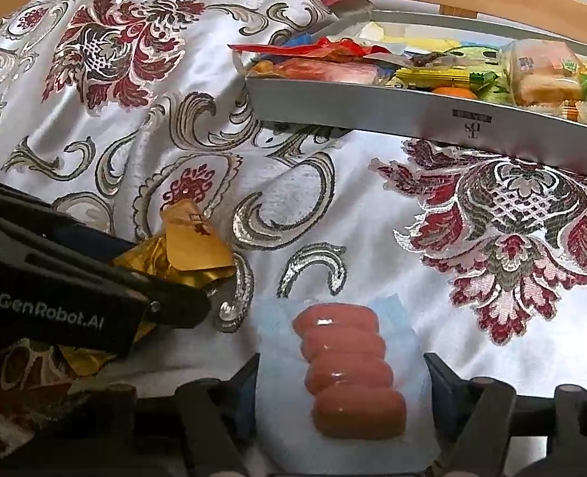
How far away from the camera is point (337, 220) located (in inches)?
7.73

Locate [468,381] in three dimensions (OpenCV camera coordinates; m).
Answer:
(0.046, 0.038, 0.094)

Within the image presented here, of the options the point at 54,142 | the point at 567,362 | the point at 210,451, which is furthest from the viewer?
the point at 54,142

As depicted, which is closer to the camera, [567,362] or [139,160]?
[567,362]

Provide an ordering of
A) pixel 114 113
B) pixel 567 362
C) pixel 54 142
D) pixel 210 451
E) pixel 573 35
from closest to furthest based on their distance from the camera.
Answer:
pixel 210 451 → pixel 567 362 → pixel 54 142 → pixel 114 113 → pixel 573 35

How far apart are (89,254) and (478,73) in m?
0.25

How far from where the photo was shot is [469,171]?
0.691 ft

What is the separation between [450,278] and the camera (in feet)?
0.59

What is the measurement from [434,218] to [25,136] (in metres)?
0.29

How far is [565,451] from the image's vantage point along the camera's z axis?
51 mm

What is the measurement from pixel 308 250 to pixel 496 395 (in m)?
0.12

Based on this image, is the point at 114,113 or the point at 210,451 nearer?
the point at 210,451

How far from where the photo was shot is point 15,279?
0.261ft

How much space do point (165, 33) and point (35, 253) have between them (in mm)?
292

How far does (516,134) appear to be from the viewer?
20.3 centimetres

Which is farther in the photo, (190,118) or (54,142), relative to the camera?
(190,118)

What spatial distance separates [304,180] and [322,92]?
0.08m

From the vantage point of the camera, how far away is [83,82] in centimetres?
27.6

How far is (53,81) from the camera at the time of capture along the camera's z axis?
10.34 inches

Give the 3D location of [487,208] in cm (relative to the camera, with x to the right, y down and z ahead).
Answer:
(10.2, -1.7, 19.5)

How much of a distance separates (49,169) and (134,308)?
18.5cm

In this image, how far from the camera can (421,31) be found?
407mm

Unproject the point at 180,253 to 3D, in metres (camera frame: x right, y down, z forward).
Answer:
(-0.052, 0.006, 0.179)
